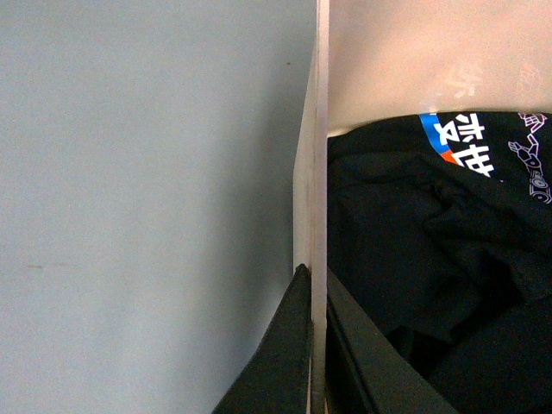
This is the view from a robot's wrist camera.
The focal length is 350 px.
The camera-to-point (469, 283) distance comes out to 26.7 cm.
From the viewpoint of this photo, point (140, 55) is 33.7 cm away.
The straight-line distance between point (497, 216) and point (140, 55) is 35.4 cm.
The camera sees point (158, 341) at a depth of 29.5 cm.
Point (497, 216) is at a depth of 27.2 cm.
